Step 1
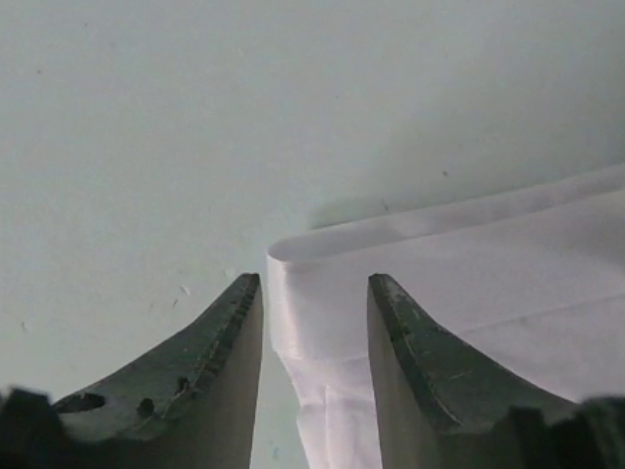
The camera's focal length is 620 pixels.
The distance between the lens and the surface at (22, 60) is 6.5 inches.
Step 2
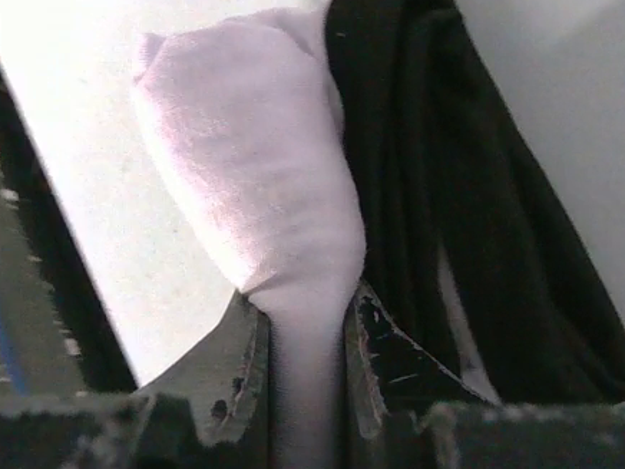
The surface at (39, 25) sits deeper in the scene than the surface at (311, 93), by 4.7 inches.
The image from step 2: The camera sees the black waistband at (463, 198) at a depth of 5.1 inches.
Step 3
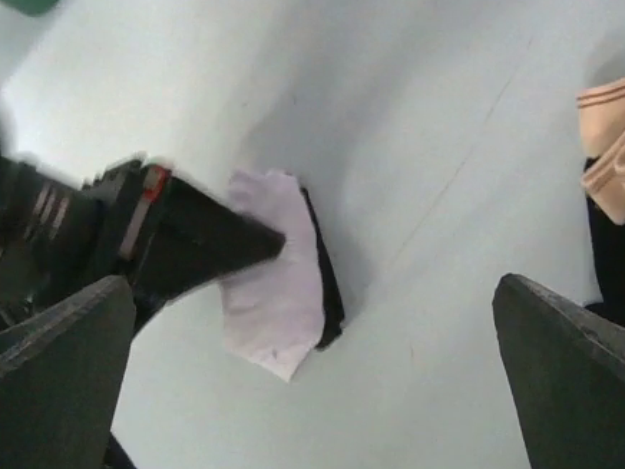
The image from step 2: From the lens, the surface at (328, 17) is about 5.3 inches away.
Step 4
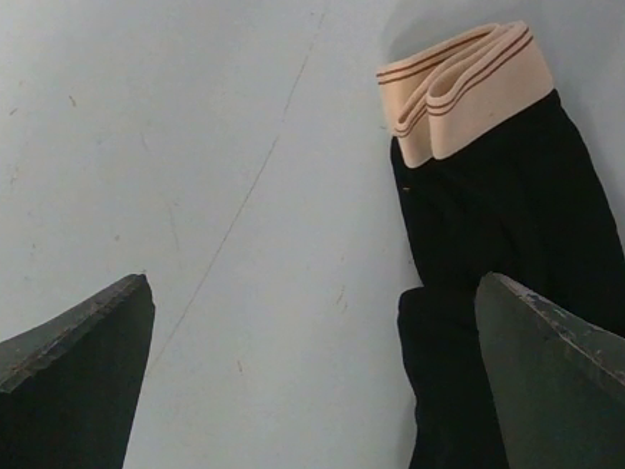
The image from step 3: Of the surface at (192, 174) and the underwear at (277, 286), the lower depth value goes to the underwear at (277, 286).
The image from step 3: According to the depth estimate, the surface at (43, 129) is 19.5 inches from the camera.
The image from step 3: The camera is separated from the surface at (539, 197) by 12.9 inches.
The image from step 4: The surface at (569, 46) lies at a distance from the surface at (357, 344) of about 7.2 inches.
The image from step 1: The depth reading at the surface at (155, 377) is 3.3 inches.
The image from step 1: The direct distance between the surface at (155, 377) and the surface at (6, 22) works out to 5.0 inches.
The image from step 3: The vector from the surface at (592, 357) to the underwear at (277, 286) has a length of 10.9 inches.
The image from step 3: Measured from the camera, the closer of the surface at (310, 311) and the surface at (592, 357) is the surface at (592, 357).
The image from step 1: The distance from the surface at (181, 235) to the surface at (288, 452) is 3.0 inches.
